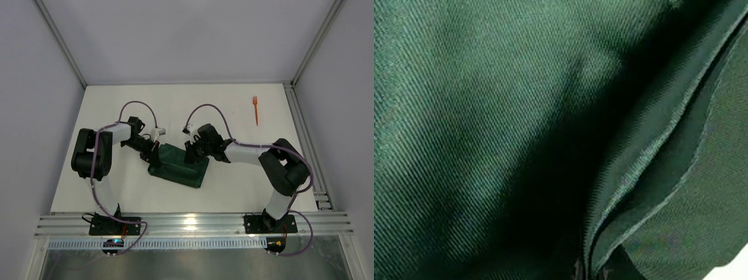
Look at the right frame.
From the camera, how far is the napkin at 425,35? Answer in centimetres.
11 cm
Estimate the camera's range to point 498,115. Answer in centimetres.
13 cm
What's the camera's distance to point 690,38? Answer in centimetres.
16 cm
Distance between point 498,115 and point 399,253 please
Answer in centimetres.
4 cm
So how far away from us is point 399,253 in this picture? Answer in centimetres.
12 cm
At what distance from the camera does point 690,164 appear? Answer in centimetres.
14 cm
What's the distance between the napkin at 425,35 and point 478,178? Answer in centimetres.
3 cm
